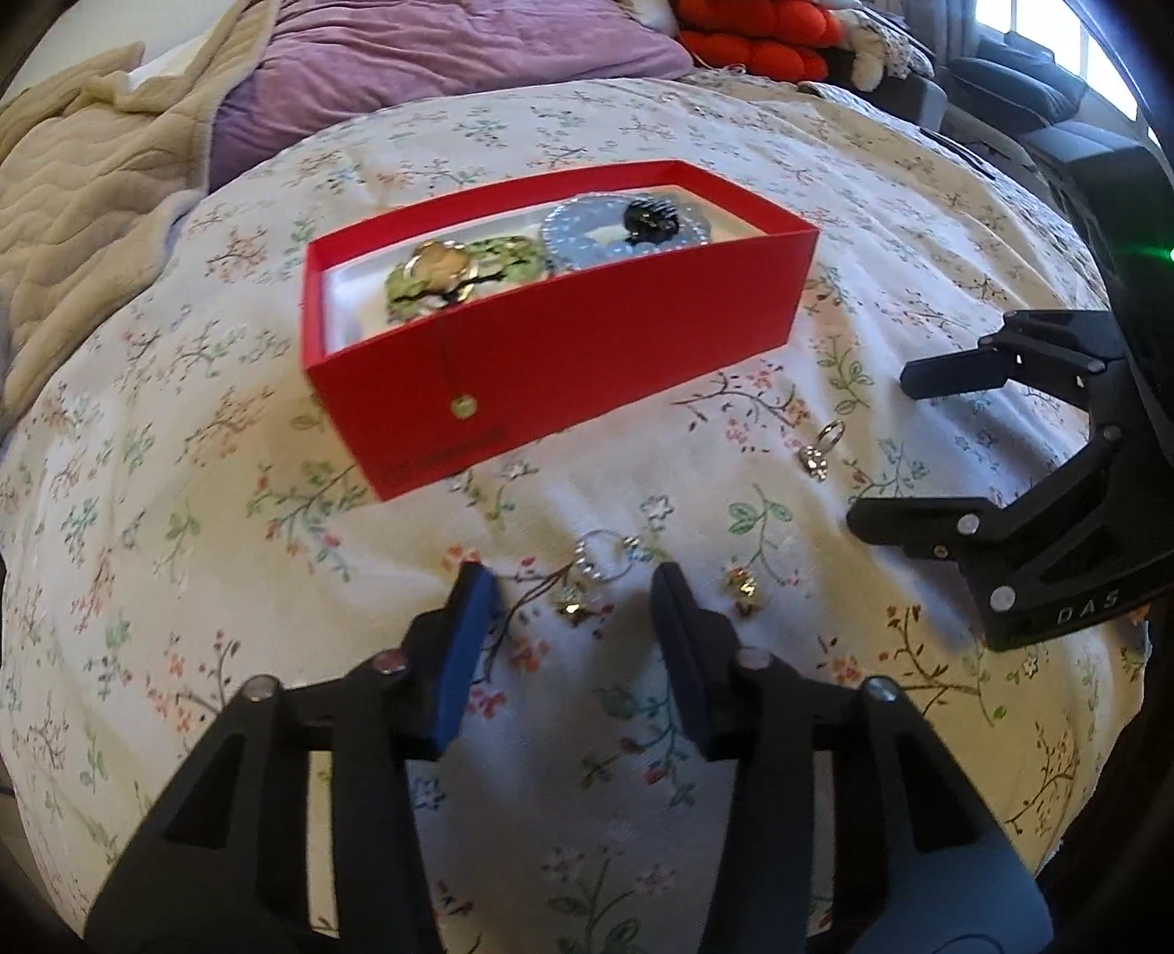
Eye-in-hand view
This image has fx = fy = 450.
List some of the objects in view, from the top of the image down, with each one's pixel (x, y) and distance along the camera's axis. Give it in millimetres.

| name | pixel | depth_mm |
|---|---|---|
| green scrunchie | [511, 260] | 152 |
| red box | [420, 402] | 117 |
| silver ring | [828, 437] | 149 |
| silver earring | [813, 457] | 144 |
| silver ring | [588, 565] | 124 |
| gold star earring | [748, 596] | 118 |
| gold star earring | [574, 603] | 118 |

